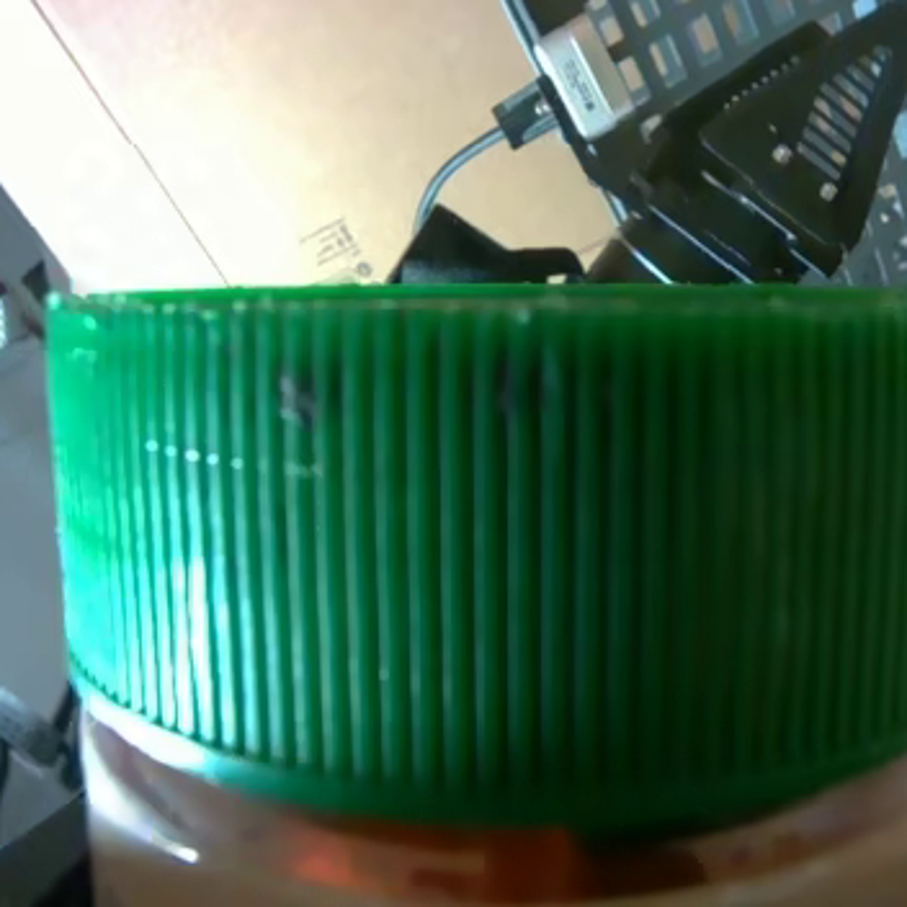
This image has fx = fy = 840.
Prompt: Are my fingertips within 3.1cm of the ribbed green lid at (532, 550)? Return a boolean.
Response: false

